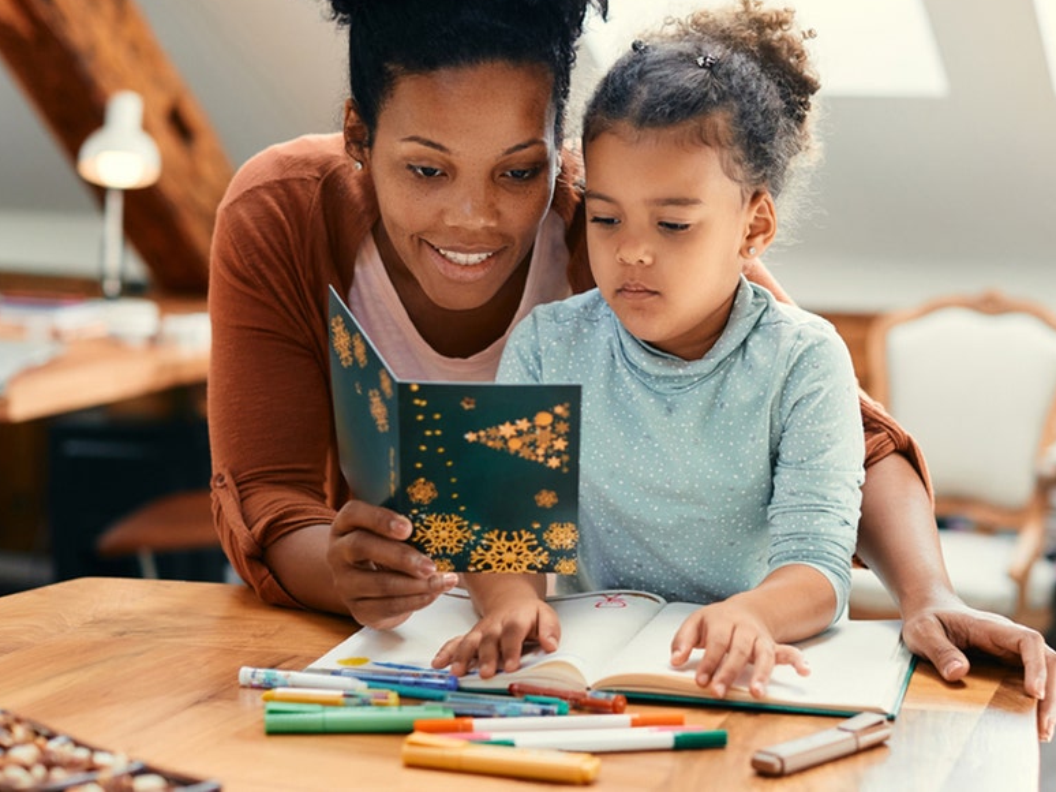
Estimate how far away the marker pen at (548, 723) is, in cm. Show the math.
Edge pixels: (412, 727), (684, 718)
Actual span across the line of sight: about 17.0 cm
Span in pixels = sqrt((684 - 412)^2 + (727 - 718)^2) = 272 px
Focal length: about 1680 px
Depth = focal length * actual span / span in pixels = 1680 * 17.0 / 272 = 105.0 cm
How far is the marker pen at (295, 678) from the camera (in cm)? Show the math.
Edge pixels: (237, 677), (368, 686)
Actual span across the line of sight: about 8.9 cm
Span in pixels = sqrt((368 - 237)^2 + (686 - 677)^2) = 131 px
Depth = focal length * actual span / span in pixels = 1680 * 8.9 / 131 = 114.1 cm
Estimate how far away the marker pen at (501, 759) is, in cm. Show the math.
Edge pixels: (402, 748), (599, 770)
Actual span across the line of sight: about 11.8 cm
Span in pixels = sqrt((599 - 402)^2 + (770 - 748)^2) = 198 px
Depth = focal length * actual span / span in pixels = 1680 * 11.8 / 198 = 100.1 cm
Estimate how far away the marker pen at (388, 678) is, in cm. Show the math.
Edge pixels: (332, 672), (459, 684)
Actual span across the line of sight: about 8.6 cm
Span in pixels = sqrt((459 - 332)^2 + (684 - 672)^2) = 128 px
Depth = focal length * actual span / span in pixels = 1680 * 8.6 / 128 = 112.9 cm
